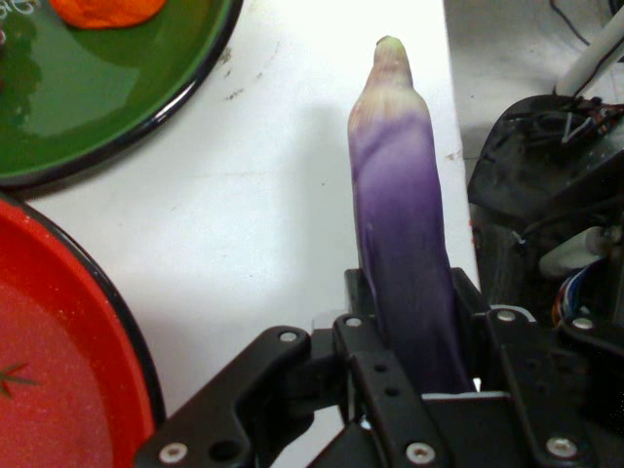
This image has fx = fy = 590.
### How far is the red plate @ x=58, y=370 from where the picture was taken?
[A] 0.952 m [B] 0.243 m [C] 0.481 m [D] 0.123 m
B

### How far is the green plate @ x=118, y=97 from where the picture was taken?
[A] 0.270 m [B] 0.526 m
A

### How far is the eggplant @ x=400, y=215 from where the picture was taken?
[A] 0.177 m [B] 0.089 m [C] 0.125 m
A

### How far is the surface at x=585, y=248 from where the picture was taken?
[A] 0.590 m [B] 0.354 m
A

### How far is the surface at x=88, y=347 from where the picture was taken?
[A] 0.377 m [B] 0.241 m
B

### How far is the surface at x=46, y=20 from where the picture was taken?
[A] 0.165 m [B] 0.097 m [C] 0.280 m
C

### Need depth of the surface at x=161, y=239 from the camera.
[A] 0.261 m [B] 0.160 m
A

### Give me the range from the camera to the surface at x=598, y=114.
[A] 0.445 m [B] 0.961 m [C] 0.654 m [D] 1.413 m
C

